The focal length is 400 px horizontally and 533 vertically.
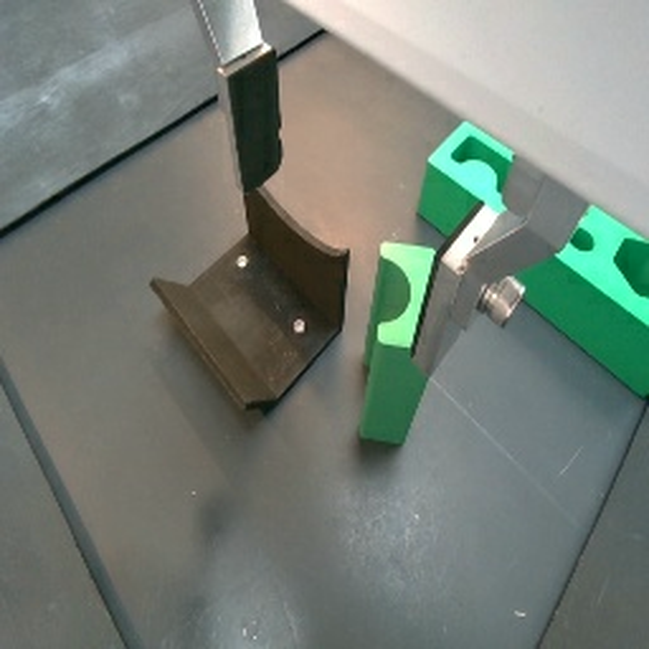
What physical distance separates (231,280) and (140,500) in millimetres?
154

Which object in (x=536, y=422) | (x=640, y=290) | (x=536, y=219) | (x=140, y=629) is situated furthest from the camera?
(x=640, y=290)

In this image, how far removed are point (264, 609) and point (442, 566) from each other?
119 millimetres

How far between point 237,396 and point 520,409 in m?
0.222

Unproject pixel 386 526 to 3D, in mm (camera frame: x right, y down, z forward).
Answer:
(48, 105, 274)

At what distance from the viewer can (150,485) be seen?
28.3cm

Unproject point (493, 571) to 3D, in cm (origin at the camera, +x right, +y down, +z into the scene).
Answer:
(11.7, 12.4, 26.2)

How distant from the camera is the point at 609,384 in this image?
0.325m

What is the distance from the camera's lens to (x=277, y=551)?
0.873 feet

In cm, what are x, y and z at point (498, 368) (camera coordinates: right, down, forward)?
(15.1, 2.8, 32.9)

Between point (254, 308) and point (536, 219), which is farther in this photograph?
point (254, 308)

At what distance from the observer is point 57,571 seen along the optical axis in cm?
23.9

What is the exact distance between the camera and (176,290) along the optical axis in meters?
0.330

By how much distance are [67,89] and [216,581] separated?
0.491m

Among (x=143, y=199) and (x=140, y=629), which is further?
(x=143, y=199)

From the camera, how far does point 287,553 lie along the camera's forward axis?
10.44 inches

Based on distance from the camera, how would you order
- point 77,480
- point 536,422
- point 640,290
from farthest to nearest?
point 640,290
point 536,422
point 77,480

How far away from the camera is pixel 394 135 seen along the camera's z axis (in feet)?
1.524

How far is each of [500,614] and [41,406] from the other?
351 mm

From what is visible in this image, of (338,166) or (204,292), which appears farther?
(338,166)

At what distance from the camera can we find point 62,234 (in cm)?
38.8

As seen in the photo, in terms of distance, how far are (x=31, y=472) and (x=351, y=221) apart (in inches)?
12.12

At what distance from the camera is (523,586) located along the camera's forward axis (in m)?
0.258
